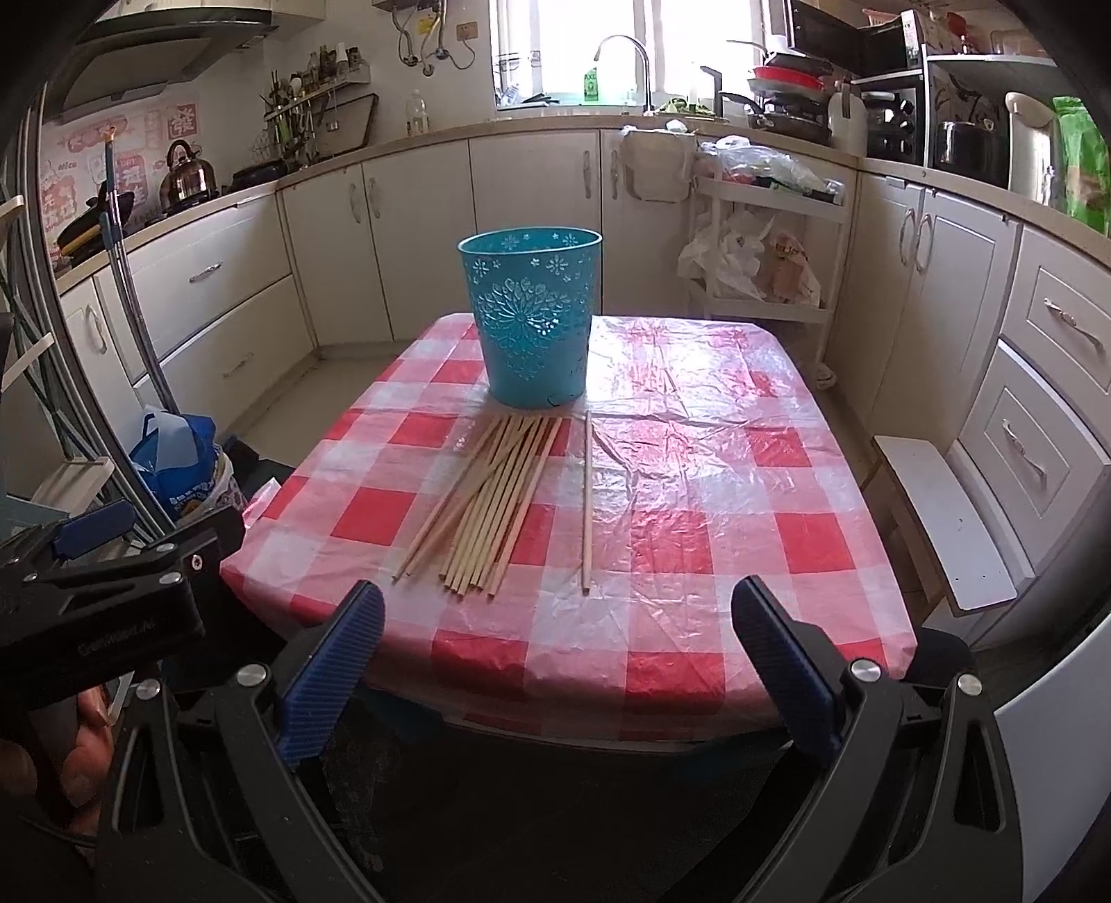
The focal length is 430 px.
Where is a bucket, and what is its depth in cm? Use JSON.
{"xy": [532, 324], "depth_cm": 35.0}
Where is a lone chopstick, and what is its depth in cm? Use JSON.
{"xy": [587, 501], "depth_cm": 31.4}
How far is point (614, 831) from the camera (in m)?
0.427
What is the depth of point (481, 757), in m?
0.519
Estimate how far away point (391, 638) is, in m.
0.228
